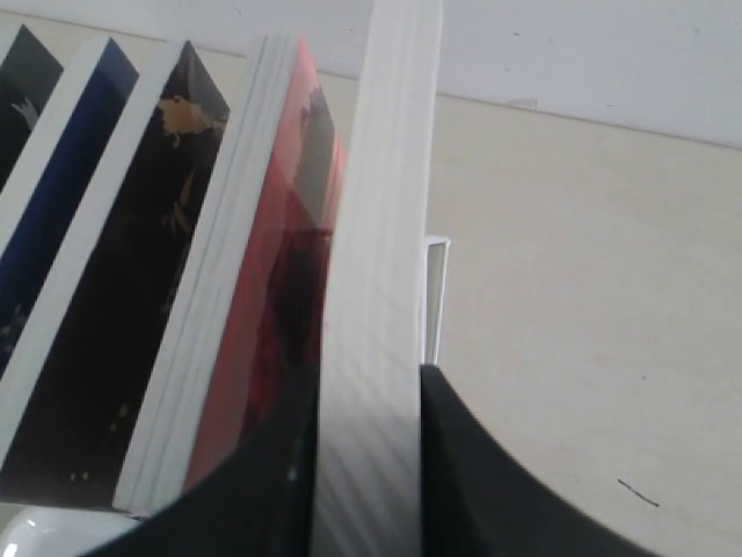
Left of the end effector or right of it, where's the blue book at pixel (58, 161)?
left

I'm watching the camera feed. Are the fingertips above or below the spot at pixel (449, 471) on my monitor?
above

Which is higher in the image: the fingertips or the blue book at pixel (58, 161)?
the blue book at pixel (58, 161)

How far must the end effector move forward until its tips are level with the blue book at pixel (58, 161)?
8 cm

